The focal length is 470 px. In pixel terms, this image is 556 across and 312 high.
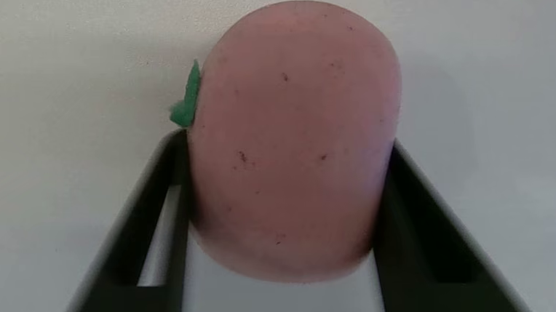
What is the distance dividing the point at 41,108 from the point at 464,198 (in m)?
0.14

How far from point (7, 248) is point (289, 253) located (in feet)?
0.32

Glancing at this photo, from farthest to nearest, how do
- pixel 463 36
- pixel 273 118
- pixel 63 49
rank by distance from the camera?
1. pixel 463 36
2. pixel 63 49
3. pixel 273 118

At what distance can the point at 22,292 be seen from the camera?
5.83 inches

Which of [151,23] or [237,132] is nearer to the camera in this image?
[237,132]

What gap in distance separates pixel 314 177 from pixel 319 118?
13 mm

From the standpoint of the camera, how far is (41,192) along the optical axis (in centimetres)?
14.3

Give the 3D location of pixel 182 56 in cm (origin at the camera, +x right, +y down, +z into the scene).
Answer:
(-3.0, -3.1, 14.3)

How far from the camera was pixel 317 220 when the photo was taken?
10.4cm

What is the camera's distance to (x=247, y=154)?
101mm

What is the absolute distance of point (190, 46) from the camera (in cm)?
14.3

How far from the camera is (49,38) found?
13.5cm

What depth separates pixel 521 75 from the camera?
0.546 feet

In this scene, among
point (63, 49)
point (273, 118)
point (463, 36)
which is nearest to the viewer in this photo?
point (273, 118)

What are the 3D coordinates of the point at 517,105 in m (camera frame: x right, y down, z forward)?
(0.081, -0.017, 0.169)

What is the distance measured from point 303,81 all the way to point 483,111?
0.306 feet

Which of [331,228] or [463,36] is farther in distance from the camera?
[463,36]

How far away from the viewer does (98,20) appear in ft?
0.45

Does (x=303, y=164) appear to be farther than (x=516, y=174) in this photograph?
No

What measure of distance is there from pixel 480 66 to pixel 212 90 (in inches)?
3.99

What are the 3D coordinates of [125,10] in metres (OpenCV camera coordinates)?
(-0.046, -0.044, 0.138)

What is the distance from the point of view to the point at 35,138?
0.458ft

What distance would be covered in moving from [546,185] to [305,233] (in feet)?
0.38
